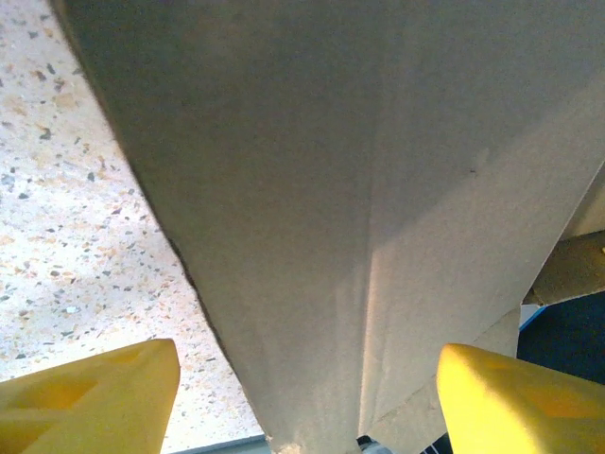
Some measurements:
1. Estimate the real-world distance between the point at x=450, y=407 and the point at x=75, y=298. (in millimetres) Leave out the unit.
134
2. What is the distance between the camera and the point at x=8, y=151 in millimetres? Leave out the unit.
100
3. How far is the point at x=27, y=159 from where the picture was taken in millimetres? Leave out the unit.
103
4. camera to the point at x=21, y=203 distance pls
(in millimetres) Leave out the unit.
110
